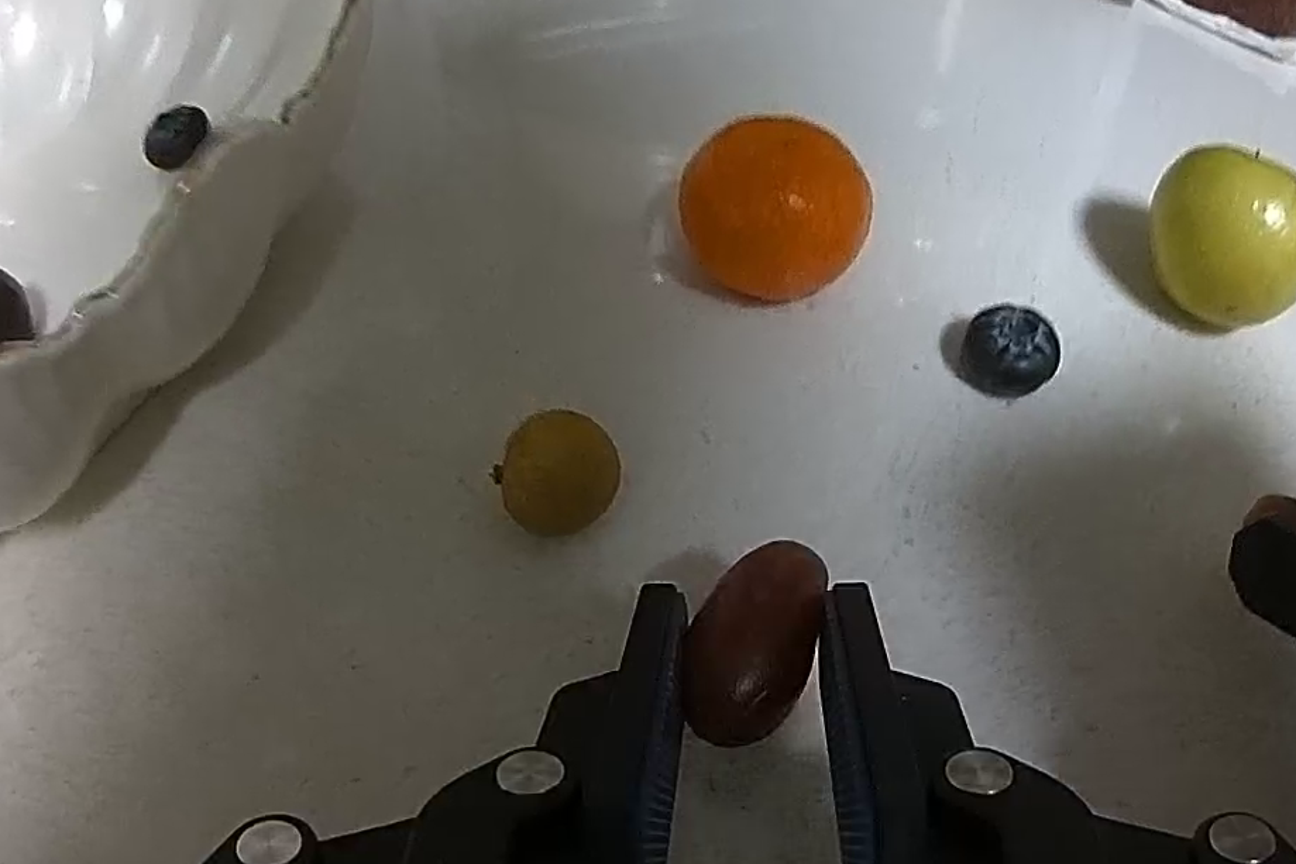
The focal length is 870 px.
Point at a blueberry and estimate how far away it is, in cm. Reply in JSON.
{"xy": [1009, 355], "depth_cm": 18.0}
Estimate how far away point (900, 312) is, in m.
0.203
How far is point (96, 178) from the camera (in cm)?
21.3
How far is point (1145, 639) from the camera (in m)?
0.150
